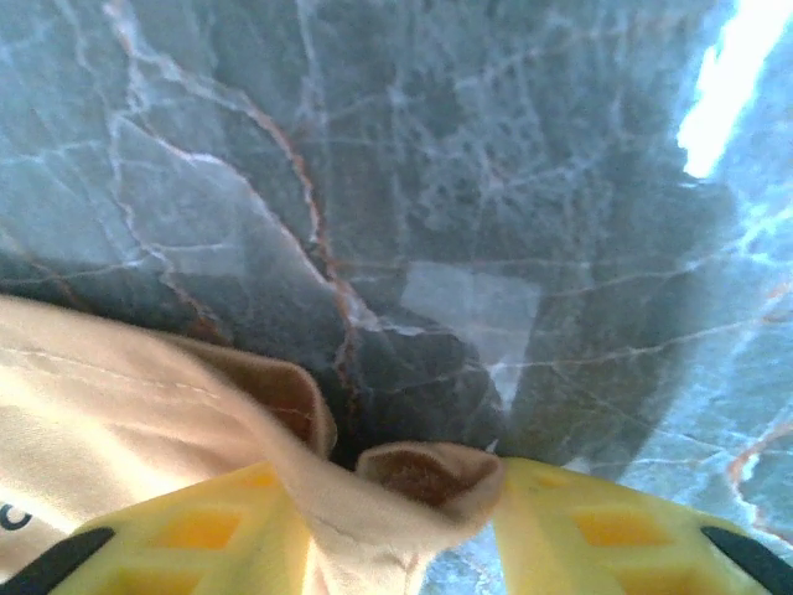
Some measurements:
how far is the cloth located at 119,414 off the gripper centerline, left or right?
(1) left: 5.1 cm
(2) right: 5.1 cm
1
